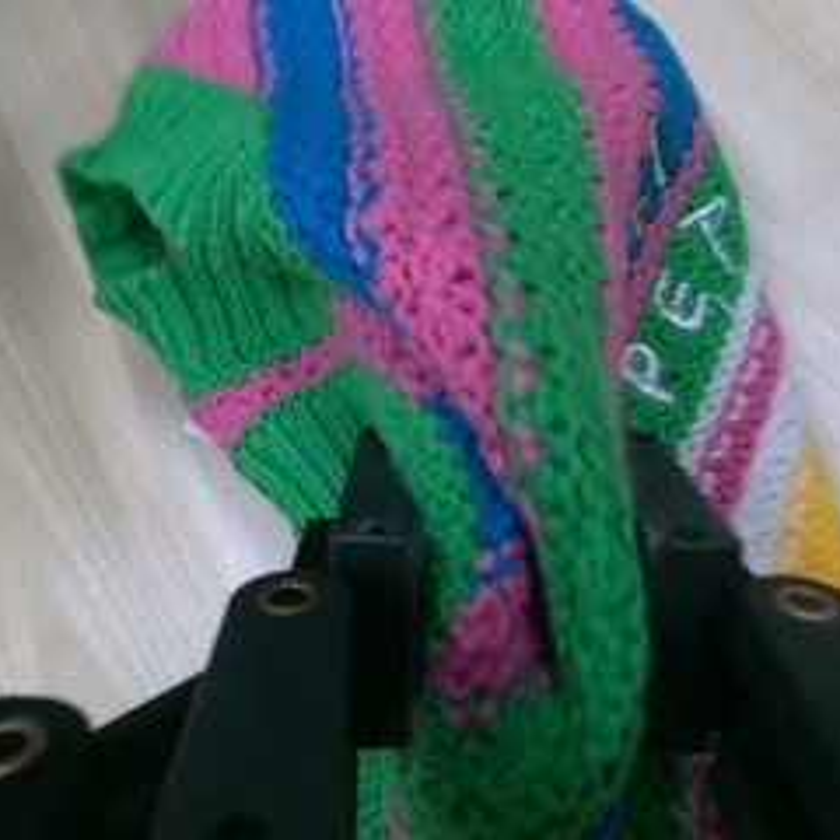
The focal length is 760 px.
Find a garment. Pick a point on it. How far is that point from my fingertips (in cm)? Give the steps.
Where the fingertips would meet: pixel (486, 464), depth ≈ 11.2 cm
Garment: pixel (404, 197), depth ≈ 8.4 cm
Forward = object depth − fingertip depth = 8.4 − 11.2 = -2.8 cm
Right of the fingertips ≈ -1.1 cm
Down from the fingertips ≈ -3.1 cm
Total distance = √(forward² + right² + down²) = √((-2.8)² + (-1.1)² + (-3.1)²) = 4.3 cm
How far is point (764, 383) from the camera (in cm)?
10.8
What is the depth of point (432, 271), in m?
0.080
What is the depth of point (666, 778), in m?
0.080
